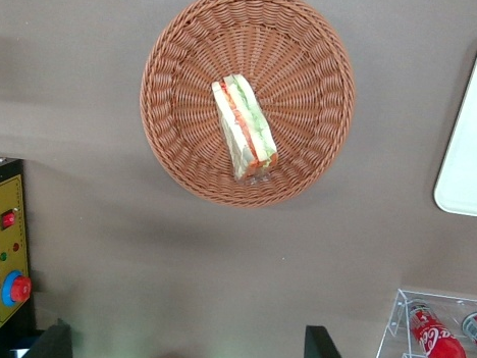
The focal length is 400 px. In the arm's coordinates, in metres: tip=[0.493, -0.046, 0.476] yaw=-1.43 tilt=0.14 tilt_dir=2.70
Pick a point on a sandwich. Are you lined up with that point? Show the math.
Sandwich: at (246, 129)
Spot straight below the gripper: (233, 160)
Error right in the image ≈ 0.018 m
Error up in the image ≈ 0.049 m
Image right, in the arm's axes = (cos(yaw), sin(yaw)) = (cos(-1.43), sin(-1.43)) = (0.140, -0.990)
Image up, in the arm's axes = (-sin(yaw), cos(yaw)) = (0.990, 0.140)
Move = error right × image right + error up × image up = 0.018 × (0.140, -0.990) + 0.049 × (0.990, 0.140) = (0.051, -0.011) m
Goal = tip + move = (0.493, -0.046) + (0.051, -0.011) = (0.544, -0.057) m
Distance to move = √(0.051² + (-0.011)²) = 0.052 m
Lined up (within 0.02 m)? 0.052 ≥ 0.02, so no
